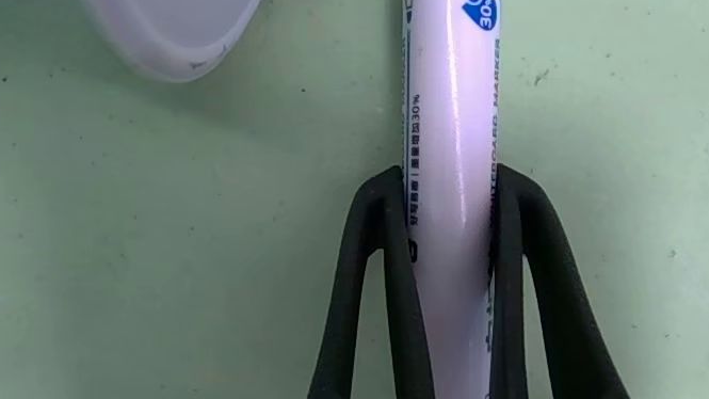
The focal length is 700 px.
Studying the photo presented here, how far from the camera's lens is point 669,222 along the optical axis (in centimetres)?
13.2

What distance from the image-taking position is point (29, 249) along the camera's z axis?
129mm

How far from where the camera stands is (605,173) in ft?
0.433

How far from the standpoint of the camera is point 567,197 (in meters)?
0.132

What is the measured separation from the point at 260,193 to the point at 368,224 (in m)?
0.023

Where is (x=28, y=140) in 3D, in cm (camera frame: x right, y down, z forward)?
(-6.0, -1.1, 12.9)

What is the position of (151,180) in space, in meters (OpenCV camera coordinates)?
(-0.037, -0.003, 0.130)

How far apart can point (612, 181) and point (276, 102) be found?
66 millimetres

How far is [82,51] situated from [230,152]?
3.2 cm

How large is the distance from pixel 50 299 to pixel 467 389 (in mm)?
78

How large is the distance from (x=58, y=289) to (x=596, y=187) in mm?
103

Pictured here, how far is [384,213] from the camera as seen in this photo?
0.397 feet

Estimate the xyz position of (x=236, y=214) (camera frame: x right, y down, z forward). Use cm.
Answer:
(-2.2, 0.3, 13.1)

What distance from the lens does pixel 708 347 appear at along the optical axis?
0.133 metres

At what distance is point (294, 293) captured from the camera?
131 millimetres

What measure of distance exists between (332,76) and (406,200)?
27 millimetres

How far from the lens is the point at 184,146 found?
130 mm

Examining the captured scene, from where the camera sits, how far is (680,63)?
5.21 inches
